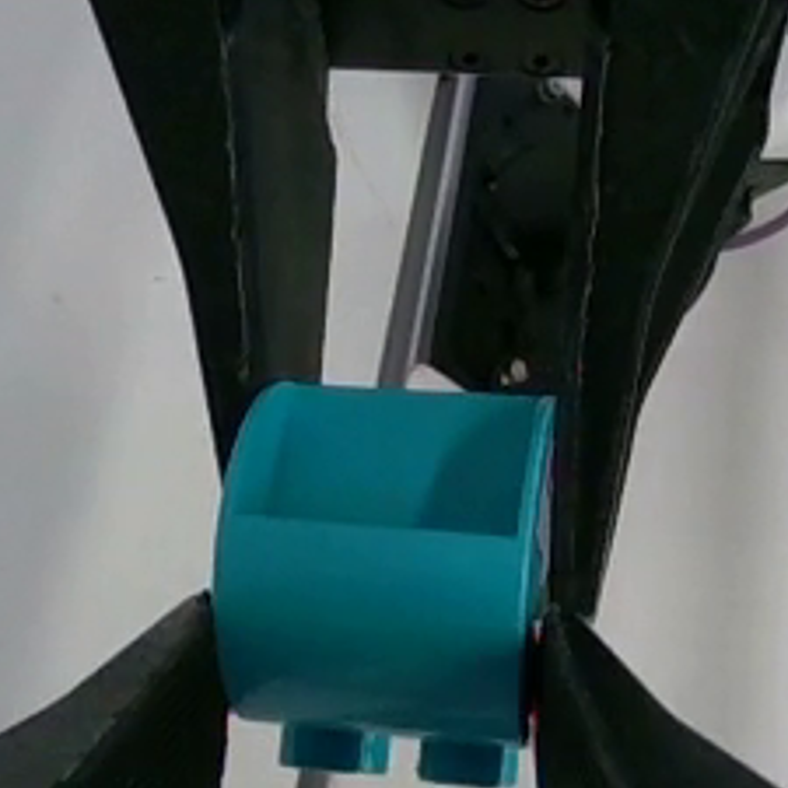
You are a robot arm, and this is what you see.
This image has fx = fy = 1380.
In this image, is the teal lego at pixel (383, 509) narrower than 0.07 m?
yes
